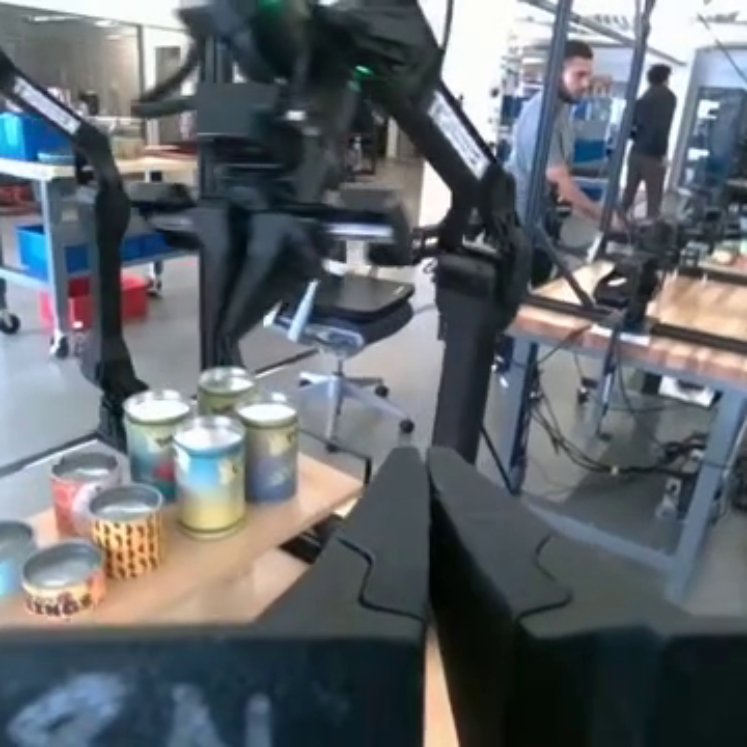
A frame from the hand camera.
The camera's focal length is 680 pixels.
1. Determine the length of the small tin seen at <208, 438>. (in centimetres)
11.7 centimetres
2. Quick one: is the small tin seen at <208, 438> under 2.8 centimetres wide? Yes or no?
No
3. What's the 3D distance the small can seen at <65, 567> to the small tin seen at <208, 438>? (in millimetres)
160 millimetres
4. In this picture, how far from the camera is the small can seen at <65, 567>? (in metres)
0.543 metres
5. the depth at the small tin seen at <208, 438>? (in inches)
24.6 inches
